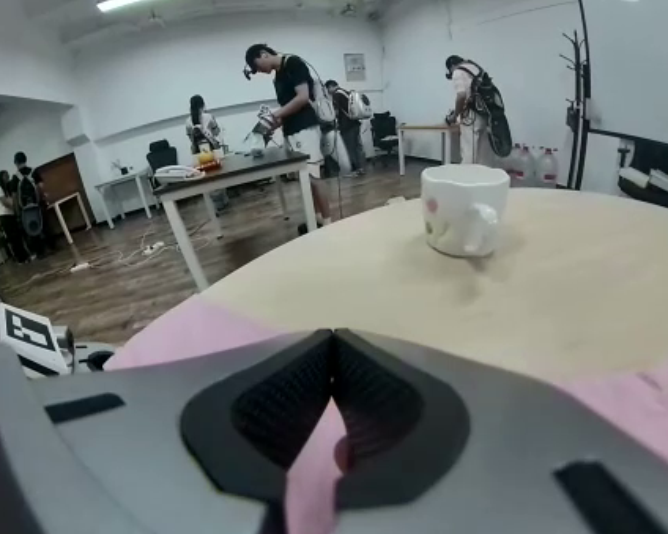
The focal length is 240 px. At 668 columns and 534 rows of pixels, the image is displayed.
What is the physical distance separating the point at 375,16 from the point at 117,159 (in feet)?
18.49

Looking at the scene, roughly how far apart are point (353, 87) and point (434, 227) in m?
4.88

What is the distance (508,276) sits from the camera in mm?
214

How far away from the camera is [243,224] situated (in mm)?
2453

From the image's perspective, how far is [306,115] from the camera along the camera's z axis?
142.6cm

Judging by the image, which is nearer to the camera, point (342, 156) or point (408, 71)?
point (342, 156)

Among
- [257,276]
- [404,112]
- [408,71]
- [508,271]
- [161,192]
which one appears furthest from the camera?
[404,112]

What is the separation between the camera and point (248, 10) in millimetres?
2369

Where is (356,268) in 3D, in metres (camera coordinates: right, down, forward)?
(0.026, 0.002, 0.269)

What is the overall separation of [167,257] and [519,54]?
14.525 feet

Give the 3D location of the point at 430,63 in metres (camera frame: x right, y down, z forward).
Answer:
(1.591, -3.161, 2.744)

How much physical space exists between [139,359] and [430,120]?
4405 millimetres

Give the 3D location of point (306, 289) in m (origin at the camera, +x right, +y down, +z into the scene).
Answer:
(-0.028, 0.023, 0.249)

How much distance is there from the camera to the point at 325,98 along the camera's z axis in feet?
4.79

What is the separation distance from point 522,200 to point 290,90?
1606 mm

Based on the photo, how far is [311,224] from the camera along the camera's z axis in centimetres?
134.5

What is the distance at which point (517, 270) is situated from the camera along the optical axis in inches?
8.57

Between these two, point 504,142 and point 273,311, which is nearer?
point 273,311

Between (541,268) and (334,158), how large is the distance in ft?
5.59

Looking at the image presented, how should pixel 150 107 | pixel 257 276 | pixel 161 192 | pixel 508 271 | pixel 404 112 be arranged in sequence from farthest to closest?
pixel 404 112 → pixel 150 107 → pixel 161 192 → pixel 257 276 → pixel 508 271

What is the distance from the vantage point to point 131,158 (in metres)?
3.03

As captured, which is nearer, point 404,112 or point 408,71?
point 408,71

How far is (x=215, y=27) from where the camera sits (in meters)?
2.38
